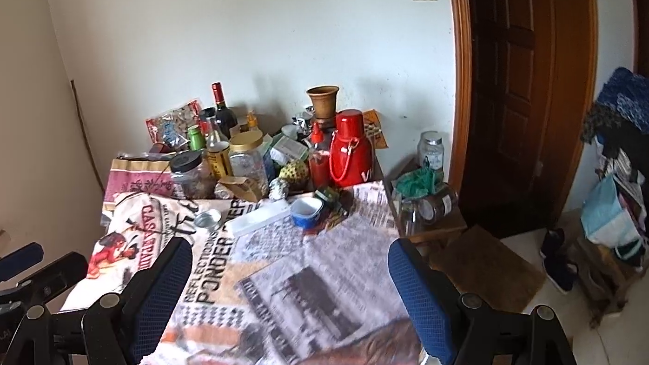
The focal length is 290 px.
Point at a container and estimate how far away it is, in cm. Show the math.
Pixel: (245, 159)
Opposite edges: (231, 166), (264, 162)
Size in the image = sqrt((264 - 231)**2 + (166 - 162)**2) = 33 px
True size ~ 8.8 cm
Distance from the camera = focal length * true size / size in the image = 290 * 8.8 / 33 = 77.3 cm
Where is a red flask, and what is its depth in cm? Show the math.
Pixel: (351, 152)
Opposite edges: (351, 109), (351, 185)
Size in the image = 185 - 109 = 76 px
True size ~ 17.7 cm
Distance from the camera = focal length * true size / size in the image = 290 * 17.7 / 76 = 67.5 cm
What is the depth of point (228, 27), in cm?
84.3
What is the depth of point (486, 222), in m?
1.412
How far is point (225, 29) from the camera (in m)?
0.847
